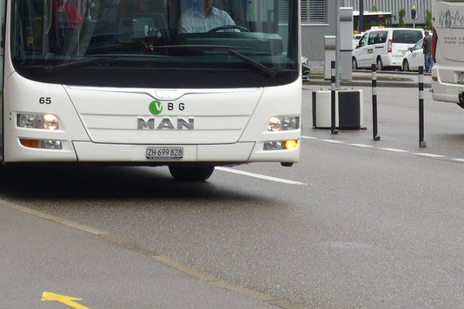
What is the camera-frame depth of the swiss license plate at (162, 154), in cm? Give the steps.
Edges: (145, 153), (183, 153)
Real size across the view ≈ 30.6 cm
Size in the image = 183 − 145 = 38 px
Focal length ≈ 2410 px
Distance = focal length × real size ÷ size in the image = 2410 × 30.6 ÷ 38 = 1940.7 cm
